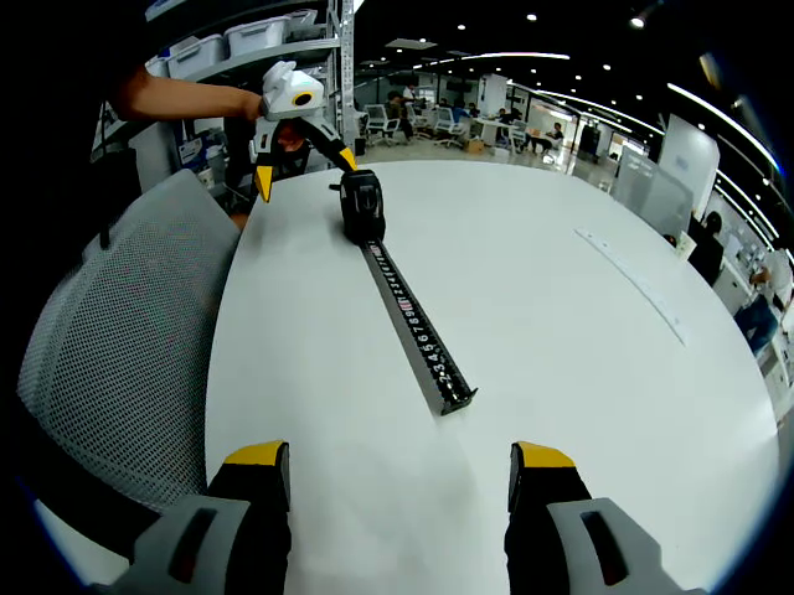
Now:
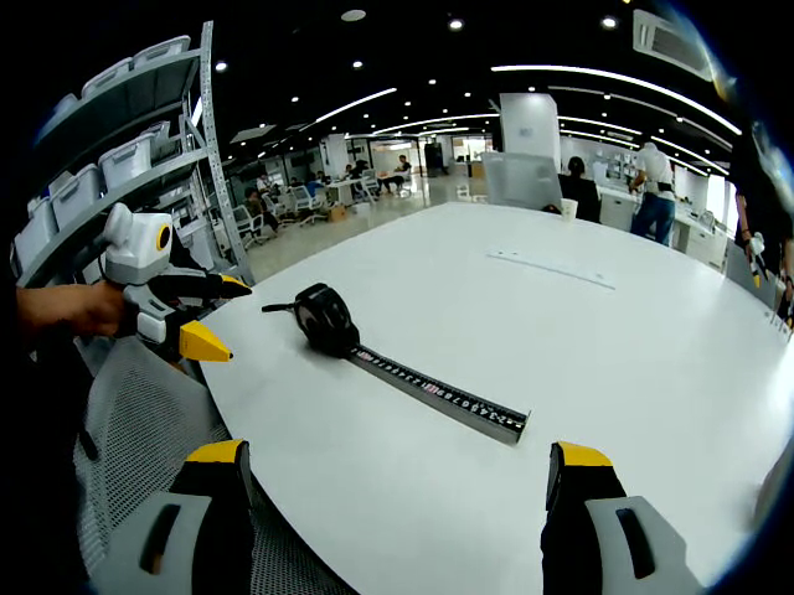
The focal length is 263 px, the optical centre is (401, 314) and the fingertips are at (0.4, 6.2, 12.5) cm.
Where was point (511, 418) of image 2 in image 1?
[454, 383]
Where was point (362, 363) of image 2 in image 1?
[369, 256]
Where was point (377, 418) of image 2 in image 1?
[346, 310]
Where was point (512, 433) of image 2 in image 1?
[441, 400]
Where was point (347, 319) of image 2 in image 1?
[378, 209]
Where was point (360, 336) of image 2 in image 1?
[385, 234]
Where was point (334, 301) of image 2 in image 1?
[368, 185]
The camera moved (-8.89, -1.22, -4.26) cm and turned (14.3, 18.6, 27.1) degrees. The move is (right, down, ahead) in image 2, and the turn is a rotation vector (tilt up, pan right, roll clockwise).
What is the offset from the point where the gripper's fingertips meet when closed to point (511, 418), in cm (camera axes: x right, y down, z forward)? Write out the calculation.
Same point in image 1: (454, 383)
Lens distortion: too large to triangulate
Depth by eye ≈ 21.0 cm
Right of the camera ≈ 9.9 cm
Down from the camera ≈ 9.4 cm
From the fingertips = (right, down, depth) - fingertips = (9.9, 9.4, 21.0) - (0.4, 6.2, 12.5) = (9.5, 3.2, 8.5) cm
Would closing now pinch that exact spot? no
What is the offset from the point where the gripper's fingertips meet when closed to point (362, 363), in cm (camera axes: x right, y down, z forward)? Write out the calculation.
Same point in image 1: (369, 256)
Lens distortion: small
Corrected for the turn = (369, 256) rotated by (-14.3, -18.6, -27.1) degrees = (269, 362)
Parallax in x = 269 - 362 = -93 px
Pixels from centre = 269 - 401 = -132 px
Depth = (focal length * move right - pixels from centre * move ahead) / parallax = (263 * (-8.89) - (-132) * (-4.26)) / (-93) = (-2338.07 - 562.32) / (-93) = -2900.39 / (-93) = 31.2 cm
Right of the camera = (x - centre x) * depth / focal length = (362 - 401) * 31.2 / 263 = -4.6 cm
Down from the camera = (y - centre y) * depth / focal length = (363 - 314) * 31.2 / 263 = 5.8 cm
From the fingertips = (right, down, depth) - fingertips = (-4.6, 5.8, 31.2) - (0.4, 6.2, 12.5) = (-5.0, -0.4, 18.7) cm
Would closing now pinch that exact spot? no
